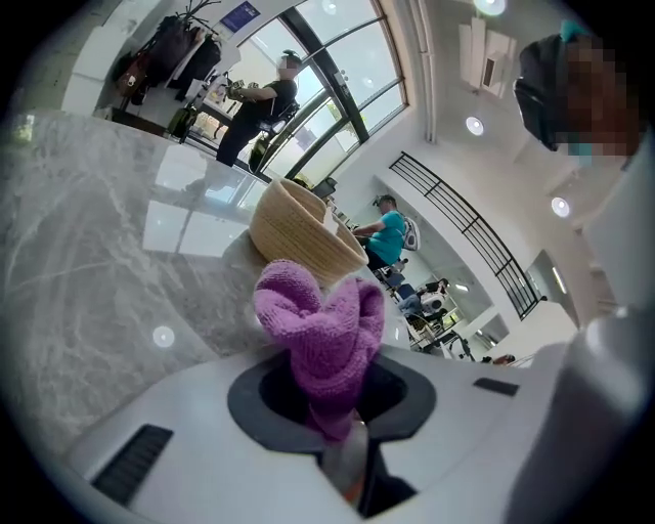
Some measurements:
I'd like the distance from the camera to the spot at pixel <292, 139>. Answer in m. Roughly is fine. Close to 2.76 meters.
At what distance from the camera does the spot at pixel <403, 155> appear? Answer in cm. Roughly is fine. That's 433 centimeters.
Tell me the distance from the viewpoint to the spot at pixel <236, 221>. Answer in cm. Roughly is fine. 22 centimeters from the camera.
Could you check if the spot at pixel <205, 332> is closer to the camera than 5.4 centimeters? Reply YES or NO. NO
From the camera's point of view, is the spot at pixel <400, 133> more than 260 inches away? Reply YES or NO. NO
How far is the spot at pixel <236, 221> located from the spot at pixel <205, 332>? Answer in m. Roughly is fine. Just about 0.18 meters.
